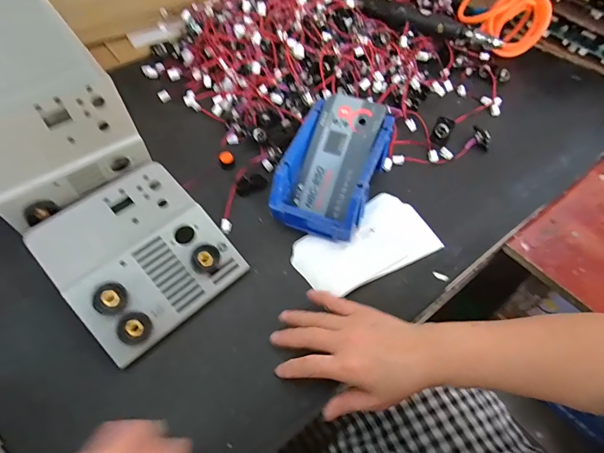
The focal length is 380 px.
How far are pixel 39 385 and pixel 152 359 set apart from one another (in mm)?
104

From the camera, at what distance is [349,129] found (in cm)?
46.5

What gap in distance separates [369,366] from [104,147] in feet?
1.144

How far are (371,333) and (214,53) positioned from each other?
488mm

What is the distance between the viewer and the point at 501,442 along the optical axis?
423 millimetres

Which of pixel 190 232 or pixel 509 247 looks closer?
pixel 190 232

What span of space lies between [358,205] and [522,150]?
0.967 feet

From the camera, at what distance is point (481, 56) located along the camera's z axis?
655 mm

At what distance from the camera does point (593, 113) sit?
1.918 feet

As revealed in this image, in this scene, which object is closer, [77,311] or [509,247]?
[77,311]

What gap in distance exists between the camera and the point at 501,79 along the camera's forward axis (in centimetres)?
61.7

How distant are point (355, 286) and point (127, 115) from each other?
306 millimetres

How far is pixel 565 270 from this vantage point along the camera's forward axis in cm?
46.0

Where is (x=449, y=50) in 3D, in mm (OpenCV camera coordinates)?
(243, -290, 630)

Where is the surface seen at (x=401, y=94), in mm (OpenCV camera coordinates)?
(154, -204, 592)

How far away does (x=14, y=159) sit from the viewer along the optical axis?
0.369 metres

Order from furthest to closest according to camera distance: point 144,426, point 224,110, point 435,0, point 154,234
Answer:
point 435,0 → point 224,110 → point 154,234 → point 144,426

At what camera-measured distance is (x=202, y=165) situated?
2.104ft

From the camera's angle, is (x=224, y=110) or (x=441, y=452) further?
(x=224, y=110)

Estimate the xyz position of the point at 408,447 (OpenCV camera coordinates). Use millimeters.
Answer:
(117, 244, 420)

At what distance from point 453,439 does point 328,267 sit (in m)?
0.232

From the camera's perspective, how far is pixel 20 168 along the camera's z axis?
0.375m

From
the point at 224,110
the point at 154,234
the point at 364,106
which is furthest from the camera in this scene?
the point at 224,110
